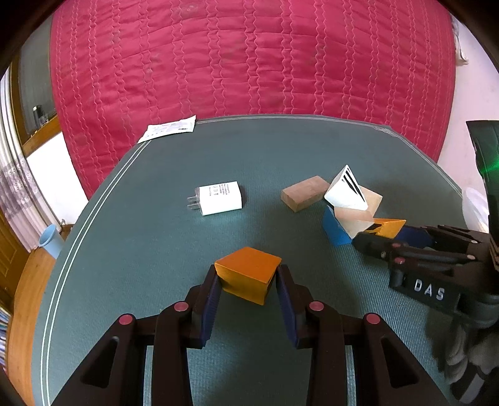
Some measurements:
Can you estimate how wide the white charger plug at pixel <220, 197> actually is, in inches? Around 1.2 inches across.
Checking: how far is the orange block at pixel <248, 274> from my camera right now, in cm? Roughly 9.6 centimeters from the viewpoint.
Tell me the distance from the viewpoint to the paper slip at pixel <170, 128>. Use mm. Close to 426 millimeters.
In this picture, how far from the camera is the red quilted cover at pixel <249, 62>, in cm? I'd say 39.9 centimeters.
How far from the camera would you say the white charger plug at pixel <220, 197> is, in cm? It's about 19.4 centimeters away.
